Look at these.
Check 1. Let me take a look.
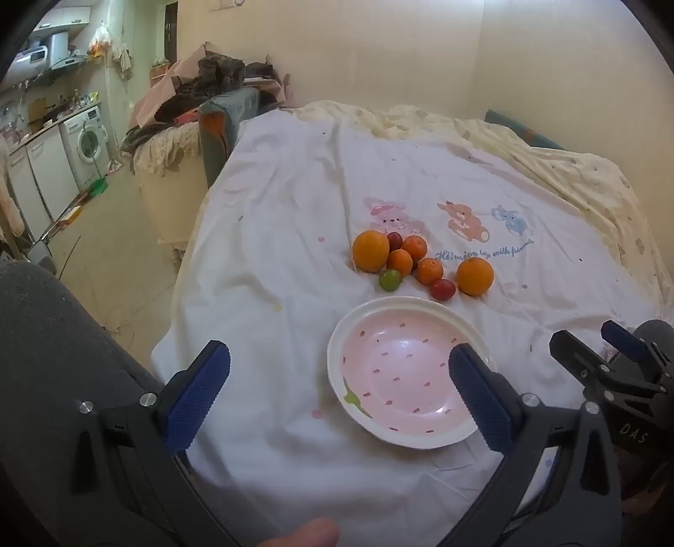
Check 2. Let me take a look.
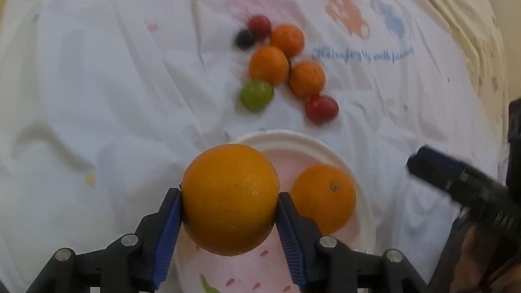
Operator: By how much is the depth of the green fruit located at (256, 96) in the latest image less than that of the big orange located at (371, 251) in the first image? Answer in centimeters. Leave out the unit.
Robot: 15.9
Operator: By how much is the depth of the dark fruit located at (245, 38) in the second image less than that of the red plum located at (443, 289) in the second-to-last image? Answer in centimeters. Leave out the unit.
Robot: 11.1
